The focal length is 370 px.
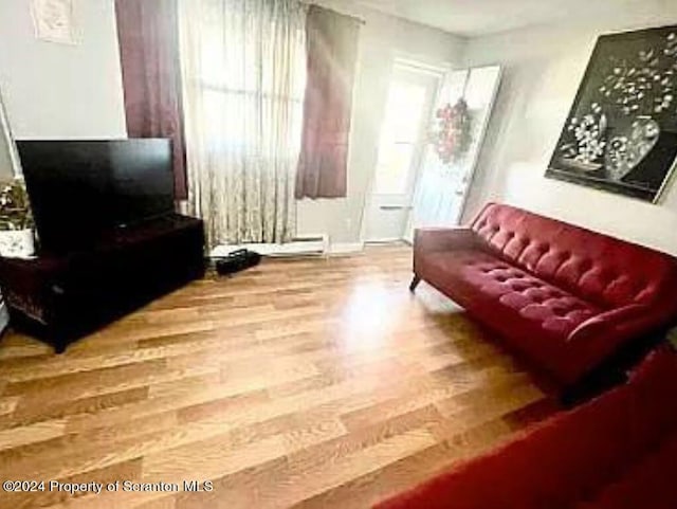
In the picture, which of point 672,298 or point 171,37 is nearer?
point 672,298

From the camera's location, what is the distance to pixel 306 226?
3.81 metres

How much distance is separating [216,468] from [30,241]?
1616 mm

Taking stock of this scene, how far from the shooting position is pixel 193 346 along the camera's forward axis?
228 centimetres

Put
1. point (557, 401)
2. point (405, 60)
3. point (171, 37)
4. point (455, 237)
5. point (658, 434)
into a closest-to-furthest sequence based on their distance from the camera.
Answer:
point (658, 434) → point (557, 401) → point (171, 37) → point (455, 237) → point (405, 60)

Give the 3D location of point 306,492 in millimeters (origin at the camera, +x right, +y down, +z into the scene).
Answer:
(-129, 951, 1479)

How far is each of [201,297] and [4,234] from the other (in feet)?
3.99

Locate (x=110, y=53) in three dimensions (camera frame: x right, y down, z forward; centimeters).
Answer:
(-156, -138, 254)

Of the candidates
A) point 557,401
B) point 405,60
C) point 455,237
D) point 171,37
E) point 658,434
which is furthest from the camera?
point 405,60

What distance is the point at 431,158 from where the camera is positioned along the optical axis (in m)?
4.26

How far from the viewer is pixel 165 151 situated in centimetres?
274

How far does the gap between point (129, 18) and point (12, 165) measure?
1.24m

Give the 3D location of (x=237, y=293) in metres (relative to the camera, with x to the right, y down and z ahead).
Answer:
(-0.81, 0.31, 2.97)

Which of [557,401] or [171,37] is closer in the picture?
[557,401]

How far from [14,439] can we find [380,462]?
1559mm

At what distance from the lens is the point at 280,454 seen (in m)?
1.63

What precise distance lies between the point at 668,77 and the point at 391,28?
2.24m

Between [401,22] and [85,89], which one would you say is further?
[401,22]

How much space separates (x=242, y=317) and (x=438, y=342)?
1.40 metres

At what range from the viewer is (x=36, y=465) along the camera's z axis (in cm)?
146

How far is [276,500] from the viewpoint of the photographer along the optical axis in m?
1.44

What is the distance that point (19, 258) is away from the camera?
6.59 ft

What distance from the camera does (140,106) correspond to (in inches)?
106
